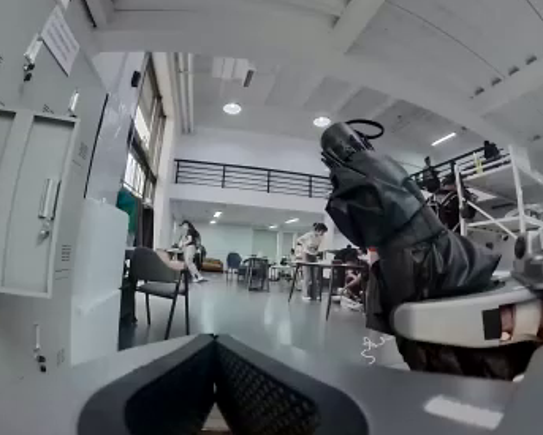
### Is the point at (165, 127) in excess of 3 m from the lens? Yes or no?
Yes.

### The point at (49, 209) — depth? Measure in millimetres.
370

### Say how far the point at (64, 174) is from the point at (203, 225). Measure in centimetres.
498.7

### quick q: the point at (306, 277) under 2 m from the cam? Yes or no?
No.

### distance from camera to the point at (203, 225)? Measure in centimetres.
524.8

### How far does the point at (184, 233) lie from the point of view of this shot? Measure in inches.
201.3

